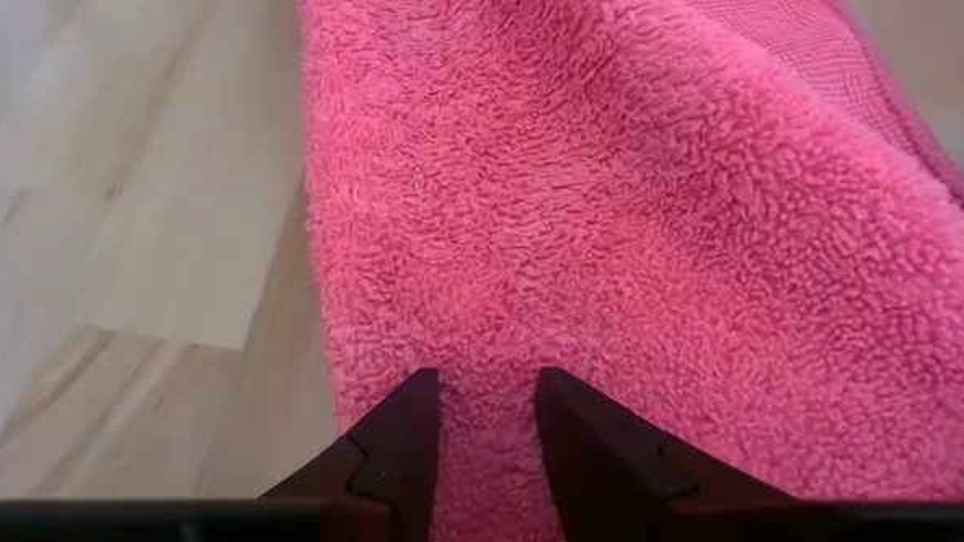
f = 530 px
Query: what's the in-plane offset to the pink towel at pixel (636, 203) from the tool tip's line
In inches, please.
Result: 1.4 inches to the right, then 1.2 inches up
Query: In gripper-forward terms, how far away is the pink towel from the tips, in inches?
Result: 1.4 inches
